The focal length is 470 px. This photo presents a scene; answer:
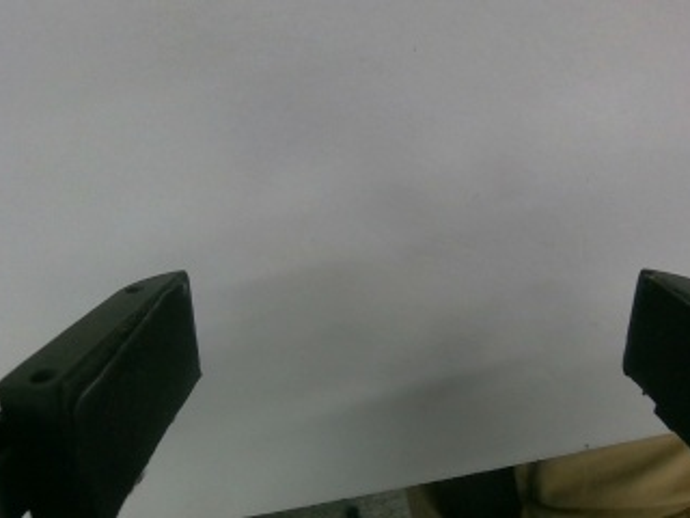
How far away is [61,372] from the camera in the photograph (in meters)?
0.061

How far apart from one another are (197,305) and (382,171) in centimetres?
7.4

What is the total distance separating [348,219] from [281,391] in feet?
0.207

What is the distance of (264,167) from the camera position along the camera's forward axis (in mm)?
146

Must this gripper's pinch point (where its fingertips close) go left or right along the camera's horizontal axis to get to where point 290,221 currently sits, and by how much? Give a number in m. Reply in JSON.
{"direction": "left", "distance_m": 0.032}

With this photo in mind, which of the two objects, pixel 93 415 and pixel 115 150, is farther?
pixel 115 150

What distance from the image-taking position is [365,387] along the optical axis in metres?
0.161

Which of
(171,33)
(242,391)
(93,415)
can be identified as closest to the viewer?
(93,415)

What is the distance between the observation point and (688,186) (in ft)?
0.489

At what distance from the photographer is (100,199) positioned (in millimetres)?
147

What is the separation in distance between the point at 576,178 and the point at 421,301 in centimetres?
6.4

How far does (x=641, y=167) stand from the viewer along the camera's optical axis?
0.148m

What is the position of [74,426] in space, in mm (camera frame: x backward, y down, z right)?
(-59, 21, -33)

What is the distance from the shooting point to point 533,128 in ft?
0.476

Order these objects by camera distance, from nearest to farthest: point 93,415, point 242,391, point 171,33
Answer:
point 93,415
point 171,33
point 242,391

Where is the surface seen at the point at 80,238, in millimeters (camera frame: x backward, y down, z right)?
(-150, -6, -83)

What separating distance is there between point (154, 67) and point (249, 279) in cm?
6.9

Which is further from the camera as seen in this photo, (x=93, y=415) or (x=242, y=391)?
(x=242, y=391)

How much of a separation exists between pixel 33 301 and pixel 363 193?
11.1cm

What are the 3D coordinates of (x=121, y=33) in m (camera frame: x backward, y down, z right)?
(-0.139, -0.066, -0.065)

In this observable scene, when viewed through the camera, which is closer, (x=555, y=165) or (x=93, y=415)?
(x=93, y=415)

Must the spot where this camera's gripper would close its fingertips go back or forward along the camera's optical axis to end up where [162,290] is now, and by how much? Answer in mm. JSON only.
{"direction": "back", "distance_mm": 30}

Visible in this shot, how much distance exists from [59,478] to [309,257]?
0.326 feet

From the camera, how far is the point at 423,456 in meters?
0.166

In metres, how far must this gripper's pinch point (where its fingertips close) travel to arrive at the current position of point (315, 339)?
0.054

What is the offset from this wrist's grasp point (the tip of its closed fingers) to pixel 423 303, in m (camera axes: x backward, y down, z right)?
(-0.042, 0.007, 0.012)

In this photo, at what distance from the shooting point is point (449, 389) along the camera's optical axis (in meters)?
0.162
